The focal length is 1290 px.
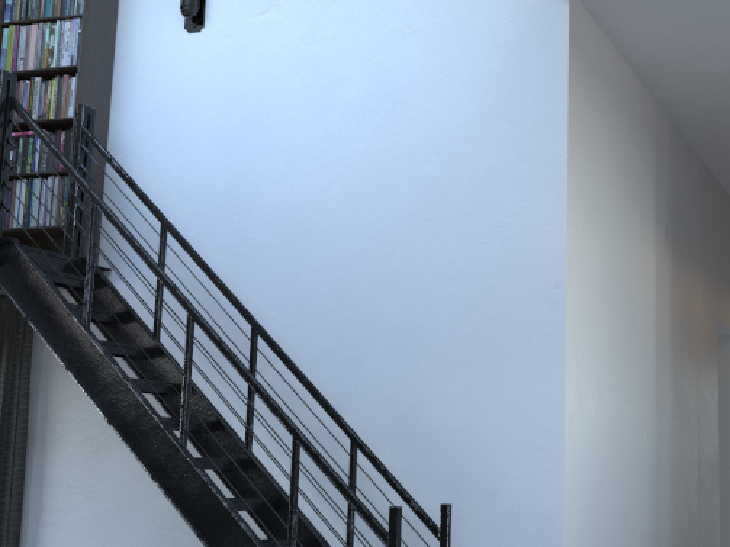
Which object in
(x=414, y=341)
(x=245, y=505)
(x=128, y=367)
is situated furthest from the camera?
(x=128, y=367)

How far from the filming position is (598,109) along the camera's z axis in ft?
21.7

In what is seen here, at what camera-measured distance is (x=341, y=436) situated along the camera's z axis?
631 centimetres

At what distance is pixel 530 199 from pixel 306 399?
1485 millimetres

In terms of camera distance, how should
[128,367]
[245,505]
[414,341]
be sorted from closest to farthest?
[245,505] → [414,341] → [128,367]

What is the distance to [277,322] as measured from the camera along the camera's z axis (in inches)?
258

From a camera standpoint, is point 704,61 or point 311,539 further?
point 704,61

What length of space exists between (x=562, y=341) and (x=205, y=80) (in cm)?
246

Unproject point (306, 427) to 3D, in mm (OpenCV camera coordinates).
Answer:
(-280, 754, 6399)

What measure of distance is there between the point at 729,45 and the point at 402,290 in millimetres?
2319

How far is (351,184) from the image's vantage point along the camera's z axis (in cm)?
650

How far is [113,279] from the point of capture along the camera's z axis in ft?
23.0

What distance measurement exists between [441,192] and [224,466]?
1.66 m

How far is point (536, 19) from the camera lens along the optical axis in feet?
20.4

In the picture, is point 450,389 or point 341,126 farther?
point 341,126

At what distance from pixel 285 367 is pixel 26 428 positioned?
60.3 inches

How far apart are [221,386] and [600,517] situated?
2016mm

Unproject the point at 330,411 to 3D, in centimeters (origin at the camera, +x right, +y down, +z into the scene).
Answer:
(-16, 64, 603)

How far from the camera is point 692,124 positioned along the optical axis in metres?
8.47

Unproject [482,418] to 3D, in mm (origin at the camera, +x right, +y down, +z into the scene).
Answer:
(552, 679, 6023)

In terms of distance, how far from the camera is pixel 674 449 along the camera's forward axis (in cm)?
811

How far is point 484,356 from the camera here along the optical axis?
607 centimetres

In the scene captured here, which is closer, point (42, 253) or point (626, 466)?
point (42, 253)
